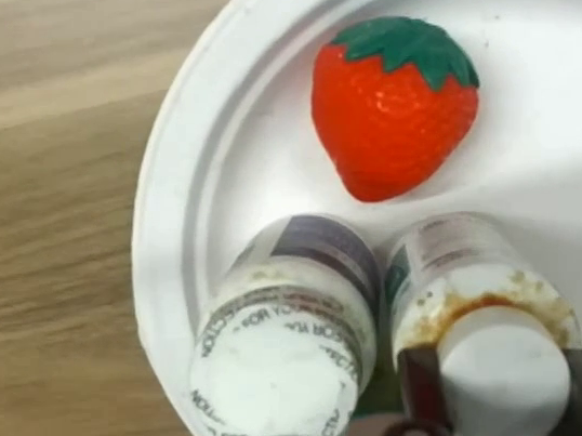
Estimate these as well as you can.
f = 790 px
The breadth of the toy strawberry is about 43mm.
